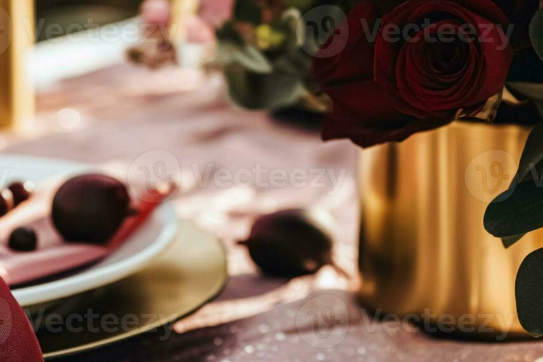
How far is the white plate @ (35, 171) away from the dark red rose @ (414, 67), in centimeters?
28.3 centimeters
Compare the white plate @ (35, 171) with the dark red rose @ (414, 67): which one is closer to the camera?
The dark red rose is in front.
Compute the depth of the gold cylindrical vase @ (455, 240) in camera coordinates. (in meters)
I'd estimate 0.689 meters.
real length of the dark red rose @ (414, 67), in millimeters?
Around 74 millimeters, longest side.
